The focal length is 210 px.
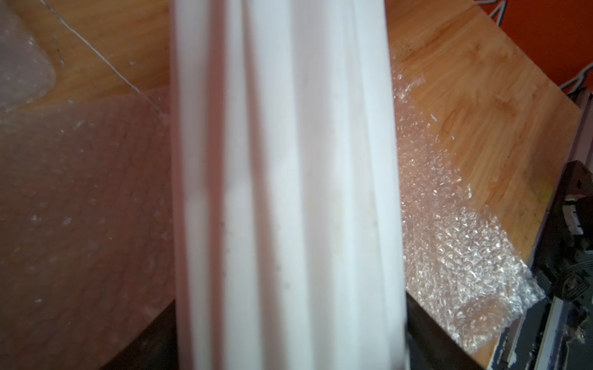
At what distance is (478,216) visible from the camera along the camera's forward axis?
0.23m

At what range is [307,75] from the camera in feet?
0.18

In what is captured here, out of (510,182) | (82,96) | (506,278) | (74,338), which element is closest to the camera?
(74,338)

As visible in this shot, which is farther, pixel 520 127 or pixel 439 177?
pixel 520 127

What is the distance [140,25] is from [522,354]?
1.544ft

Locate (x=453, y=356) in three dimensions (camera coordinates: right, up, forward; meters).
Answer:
(0.044, -0.048, 0.060)

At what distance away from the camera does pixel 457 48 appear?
0.32 meters

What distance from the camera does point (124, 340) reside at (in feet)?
0.43

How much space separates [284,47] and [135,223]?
161 mm

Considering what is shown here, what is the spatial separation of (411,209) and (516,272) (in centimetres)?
13.2

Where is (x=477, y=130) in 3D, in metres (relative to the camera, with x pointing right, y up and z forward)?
(0.240, 0.061, 0.279)

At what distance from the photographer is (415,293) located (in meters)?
0.19

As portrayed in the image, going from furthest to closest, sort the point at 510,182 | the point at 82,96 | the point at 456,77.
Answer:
1. the point at 456,77
2. the point at 510,182
3. the point at 82,96

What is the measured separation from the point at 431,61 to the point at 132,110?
0.37 metres

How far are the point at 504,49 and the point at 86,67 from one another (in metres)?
0.58

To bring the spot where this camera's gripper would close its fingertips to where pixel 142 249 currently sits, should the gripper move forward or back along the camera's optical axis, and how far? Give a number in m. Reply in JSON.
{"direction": "forward", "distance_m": 0.051}

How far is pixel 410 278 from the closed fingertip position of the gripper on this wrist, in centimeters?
14.5

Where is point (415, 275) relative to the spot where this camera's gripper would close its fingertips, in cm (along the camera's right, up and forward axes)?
(10.8, -3.4, 9.9)

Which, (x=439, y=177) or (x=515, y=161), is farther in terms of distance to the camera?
(x=515, y=161)

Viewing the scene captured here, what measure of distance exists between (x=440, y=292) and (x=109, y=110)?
1.071 feet

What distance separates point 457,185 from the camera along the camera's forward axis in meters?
0.24

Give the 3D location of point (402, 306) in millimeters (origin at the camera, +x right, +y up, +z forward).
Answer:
(34, -40, 70)

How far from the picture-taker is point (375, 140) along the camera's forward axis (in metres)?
0.06

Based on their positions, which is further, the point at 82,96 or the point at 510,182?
the point at 510,182

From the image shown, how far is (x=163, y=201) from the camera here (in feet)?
0.52

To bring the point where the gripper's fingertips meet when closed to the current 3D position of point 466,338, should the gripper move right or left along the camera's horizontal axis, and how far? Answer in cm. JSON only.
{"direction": "right", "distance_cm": 14.9}

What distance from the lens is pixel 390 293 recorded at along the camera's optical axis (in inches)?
2.48
